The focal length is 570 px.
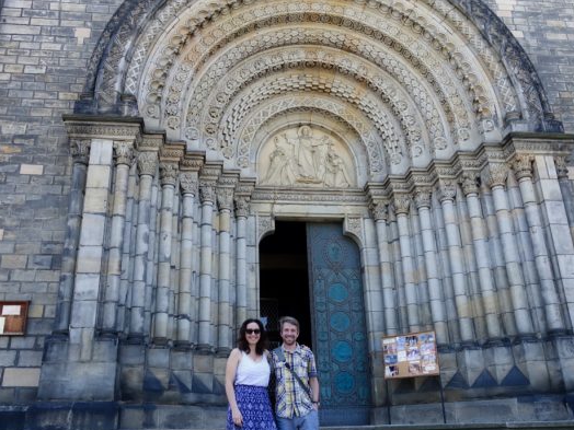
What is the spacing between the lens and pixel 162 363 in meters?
8.13

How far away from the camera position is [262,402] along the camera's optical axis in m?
4.12

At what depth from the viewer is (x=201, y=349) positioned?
888cm

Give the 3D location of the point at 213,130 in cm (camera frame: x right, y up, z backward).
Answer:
(-136, 155, -1051)

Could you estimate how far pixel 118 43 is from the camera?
920 centimetres

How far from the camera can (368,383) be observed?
10245 millimetres

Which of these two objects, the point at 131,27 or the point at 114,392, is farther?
the point at 131,27

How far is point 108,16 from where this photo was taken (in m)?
10.3

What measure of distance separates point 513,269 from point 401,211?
2.40 m

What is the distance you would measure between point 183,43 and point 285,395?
7.43 metres

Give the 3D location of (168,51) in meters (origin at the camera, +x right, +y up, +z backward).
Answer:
(-2.02, 2.78, -9.76)

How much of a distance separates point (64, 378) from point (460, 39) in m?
8.76

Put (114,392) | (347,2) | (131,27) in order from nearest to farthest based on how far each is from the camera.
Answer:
(114,392)
(131,27)
(347,2)

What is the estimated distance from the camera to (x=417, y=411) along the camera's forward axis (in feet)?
30.7

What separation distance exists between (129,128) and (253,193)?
3.11m

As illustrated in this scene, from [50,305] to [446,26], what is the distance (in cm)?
840

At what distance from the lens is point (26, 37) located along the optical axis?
391 inches

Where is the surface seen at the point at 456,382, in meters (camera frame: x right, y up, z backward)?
(2.74, -2.72, -9.28)

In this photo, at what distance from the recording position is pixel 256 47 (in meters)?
11.1

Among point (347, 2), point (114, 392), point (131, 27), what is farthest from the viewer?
point (347, 2)

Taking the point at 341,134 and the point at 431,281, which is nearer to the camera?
the point at 431,281

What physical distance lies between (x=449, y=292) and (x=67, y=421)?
6.33m

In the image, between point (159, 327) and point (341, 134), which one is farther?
point (341, 134)
